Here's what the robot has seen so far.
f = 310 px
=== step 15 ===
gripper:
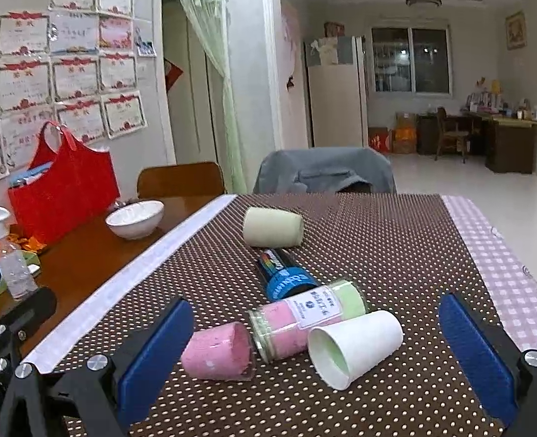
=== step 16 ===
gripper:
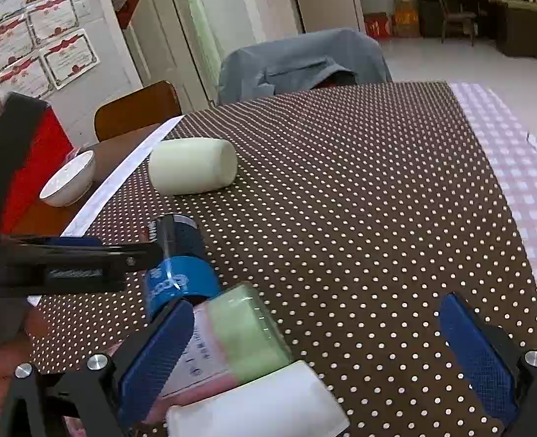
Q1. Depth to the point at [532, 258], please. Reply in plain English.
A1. Somewhere near 19 cm.

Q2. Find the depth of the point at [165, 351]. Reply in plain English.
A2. 9 cm or so.

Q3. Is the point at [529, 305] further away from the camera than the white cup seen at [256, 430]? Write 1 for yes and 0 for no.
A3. 1

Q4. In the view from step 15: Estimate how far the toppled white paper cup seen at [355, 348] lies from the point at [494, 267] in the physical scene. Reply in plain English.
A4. Around 33 cm, point to point.

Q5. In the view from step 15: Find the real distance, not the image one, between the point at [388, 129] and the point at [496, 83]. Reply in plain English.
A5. 208 cm or so.

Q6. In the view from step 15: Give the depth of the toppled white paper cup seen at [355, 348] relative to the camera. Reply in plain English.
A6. 27 cm, roughly.

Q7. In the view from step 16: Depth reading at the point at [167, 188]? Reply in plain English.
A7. Somewhere near 40 cm.

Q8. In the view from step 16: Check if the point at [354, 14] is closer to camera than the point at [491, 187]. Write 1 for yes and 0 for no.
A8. 0

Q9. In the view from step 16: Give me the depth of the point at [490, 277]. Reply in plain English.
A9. 19 cm, roughly.

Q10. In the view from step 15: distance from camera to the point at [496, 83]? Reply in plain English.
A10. Maybe 357 cm.

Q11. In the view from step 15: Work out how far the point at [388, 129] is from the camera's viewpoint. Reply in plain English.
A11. Depth: 459 cm.

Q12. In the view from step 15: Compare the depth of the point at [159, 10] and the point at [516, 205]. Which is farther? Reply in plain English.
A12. It's the point at [516, 205].

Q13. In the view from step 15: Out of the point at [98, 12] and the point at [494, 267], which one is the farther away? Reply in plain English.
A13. The point at [98, 12] is more distant.

